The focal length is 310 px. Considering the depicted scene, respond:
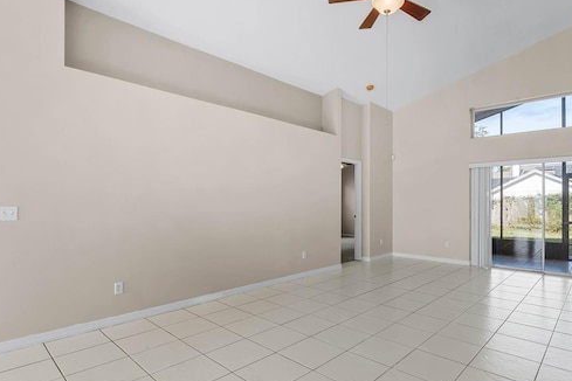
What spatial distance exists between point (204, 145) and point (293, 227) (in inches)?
79.9

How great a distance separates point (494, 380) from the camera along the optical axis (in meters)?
2.14

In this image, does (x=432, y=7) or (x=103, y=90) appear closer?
(x=103, y=90)

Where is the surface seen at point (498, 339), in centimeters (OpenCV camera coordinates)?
(209, 146, 280)

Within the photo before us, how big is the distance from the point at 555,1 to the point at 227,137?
17.3ft

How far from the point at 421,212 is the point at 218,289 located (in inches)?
189

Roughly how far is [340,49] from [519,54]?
360 centimetres

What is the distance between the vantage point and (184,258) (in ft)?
13.5

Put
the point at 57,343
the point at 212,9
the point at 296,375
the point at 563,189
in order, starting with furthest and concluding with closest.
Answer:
the point at 563,189, the point at 212,9, the point at 57,343, the point at 296,375

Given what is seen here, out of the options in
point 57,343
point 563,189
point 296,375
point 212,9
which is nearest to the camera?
point 296,375

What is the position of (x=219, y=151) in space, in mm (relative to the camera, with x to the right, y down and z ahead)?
(-903, -540, 4497)

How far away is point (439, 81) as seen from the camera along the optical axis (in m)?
6.28

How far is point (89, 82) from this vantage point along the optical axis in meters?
3.52

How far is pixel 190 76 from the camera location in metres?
4.56

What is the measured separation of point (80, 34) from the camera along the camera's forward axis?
3754 mm

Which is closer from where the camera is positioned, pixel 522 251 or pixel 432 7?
pixel 432 7

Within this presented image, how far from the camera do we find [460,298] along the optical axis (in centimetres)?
406

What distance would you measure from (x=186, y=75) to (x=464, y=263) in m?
6.21

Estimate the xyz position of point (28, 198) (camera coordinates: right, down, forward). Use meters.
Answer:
(-2.38, 0.08, 3.20)

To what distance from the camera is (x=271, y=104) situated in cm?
548

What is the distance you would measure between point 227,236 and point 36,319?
2.12 m

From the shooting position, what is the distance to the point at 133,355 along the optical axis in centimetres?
285

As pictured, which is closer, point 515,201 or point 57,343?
point 57,343
